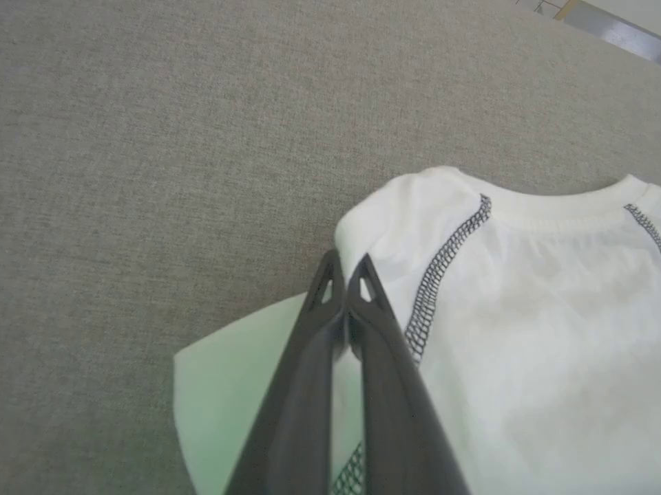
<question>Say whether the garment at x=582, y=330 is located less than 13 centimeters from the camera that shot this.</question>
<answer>no</answer>
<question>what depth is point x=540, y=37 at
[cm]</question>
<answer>about 24.4 centimeters</answer>
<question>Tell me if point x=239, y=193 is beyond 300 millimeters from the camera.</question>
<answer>no</answer>
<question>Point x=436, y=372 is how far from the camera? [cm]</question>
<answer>about 14.4 centimeters</answer>
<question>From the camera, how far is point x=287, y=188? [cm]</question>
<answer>about 16.0 centimeters</answer>
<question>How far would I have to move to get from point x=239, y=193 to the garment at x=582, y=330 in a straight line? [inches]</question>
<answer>about 7.2 inches</answer>
